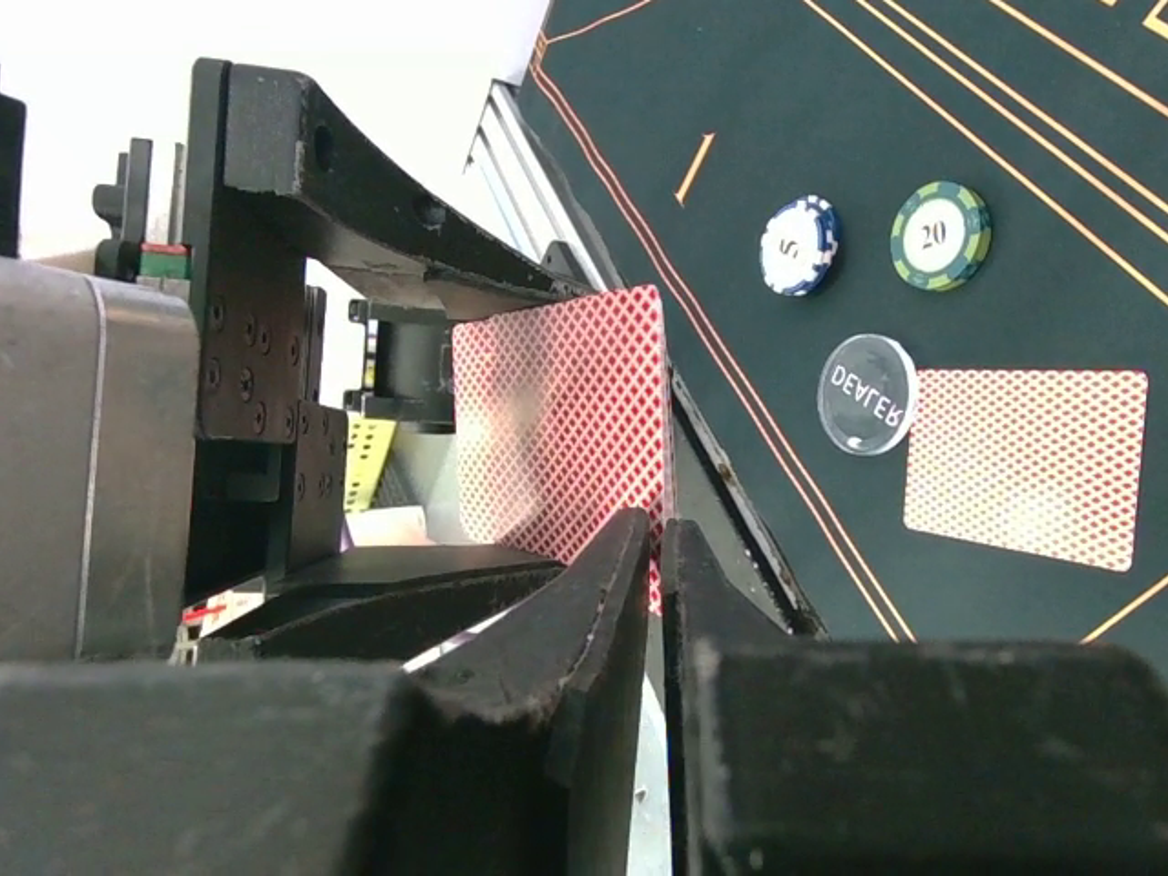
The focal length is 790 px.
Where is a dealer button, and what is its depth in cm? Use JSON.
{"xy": [867, 393], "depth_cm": 32.6}
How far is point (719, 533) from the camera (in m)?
0.410
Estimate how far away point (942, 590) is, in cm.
29.8
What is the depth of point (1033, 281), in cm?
27.0
